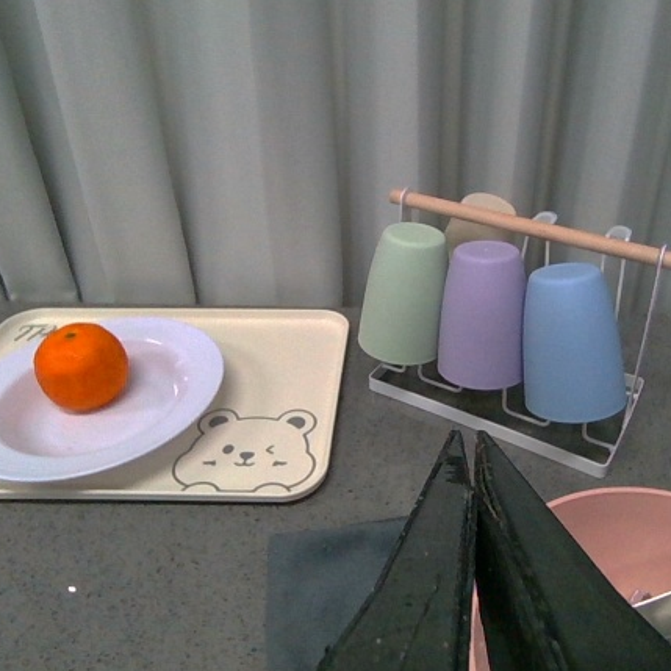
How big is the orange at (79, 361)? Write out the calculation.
True size: about 7.9 cm
Endpoints: (62, 327), (101, 405)
Size in pixels = sqrt((101 - 62)^2 + (405 - 327)^2) = 87 px
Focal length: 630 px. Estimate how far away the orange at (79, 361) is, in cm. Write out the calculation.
Depth = focal length * true size / size in pixels = 630 * 7.9 / 87 = 57.2 cm
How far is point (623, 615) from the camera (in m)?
0.064
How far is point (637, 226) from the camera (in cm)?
70.2
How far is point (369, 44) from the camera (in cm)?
61.0
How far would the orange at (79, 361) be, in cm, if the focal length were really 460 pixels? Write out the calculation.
Depth = focal length * true size / size in pixels = 460 * 7.9 / 87 = 41.8 cm
